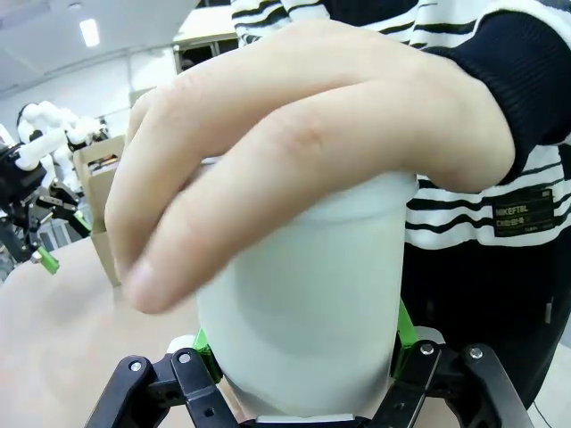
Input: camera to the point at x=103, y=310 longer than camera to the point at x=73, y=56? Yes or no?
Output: No.
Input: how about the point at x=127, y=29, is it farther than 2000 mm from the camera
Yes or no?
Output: Yes.
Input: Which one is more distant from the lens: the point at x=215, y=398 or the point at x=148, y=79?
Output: The point at x=148, y=79.
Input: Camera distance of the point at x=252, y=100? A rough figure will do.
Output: 74 mm.
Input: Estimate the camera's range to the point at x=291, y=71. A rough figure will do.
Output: 75 mm.
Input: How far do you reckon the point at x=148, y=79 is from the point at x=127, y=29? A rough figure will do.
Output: 1725 mm.
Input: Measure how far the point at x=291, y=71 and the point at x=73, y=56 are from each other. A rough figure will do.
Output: 6184 mm.
